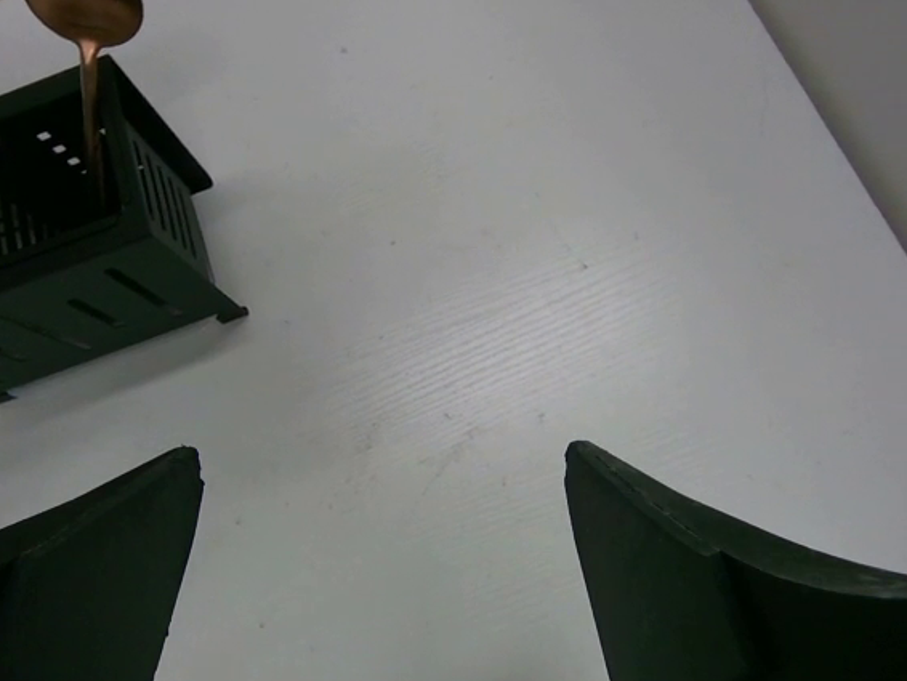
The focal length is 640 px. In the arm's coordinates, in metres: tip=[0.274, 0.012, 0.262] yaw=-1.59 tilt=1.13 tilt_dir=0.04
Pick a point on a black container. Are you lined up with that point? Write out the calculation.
Black container: pixel (60, 282)
Where the gripper would land if lowered vertically: (450, 506)
Gap right in the picture ≈ -0.179 m
Gap up in the picture ≈ 0.104 m
Picture right, in the arm's axes = (cos(yaw), sin(yaw)) = (cos(-1.59), sin(-1.59)) = (-0.019, -1.000)
Picture up, in the arm's axes = (-sin(yaw), cos(yaw)) = (1.000, -0.019)
Move = gap right · picture right + gap up · picture up = -0.179 · (-0.019, -1.000) + 0.104 · (1.000, -0.019) = (0.107, 0.177) m
Target = tip + move = (0.274, 0.012) + (0.107, 0.177) = (0.381, 0.189) m
Length of the move = √(0.107² + 0.177²) = 0.207 m
Lined up (within 0.02 m)? 0.207 ≥ 0.02, so no
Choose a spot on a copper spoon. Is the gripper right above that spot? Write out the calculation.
Copper spoon: pixel (96, 18)
Where the gripper would land if lowered vertically: (450, 506)
Gap right in the picture ≈ -0.139 m
Gap up in the picture ≈ 0.207 m
Picture right, in the arm's axes = (cos(yaw), sin(yaw)) = (cos(-1.59), sin(-1.59)) = (-0.019, -1.000)
Picture up, in the arm's axes = (-sin(yaw), cos(yaw)) = (1.000, -0.019)
Move = gap right · picture right + gap up · picture up = -0.139 · (-0.019, -1.000) + 0.207 · (1.000, -0.019) = (0.210, 0.135) m
Target = tip + move = (0.274, 0.012) + (0.210, 0.135) = (0.484, 0.147) m
Length of the move = √(0.210² + 0.135²) = 0.250 m
Lined up (within 0.02 m)? 0.250 ≥ 0.02, so no
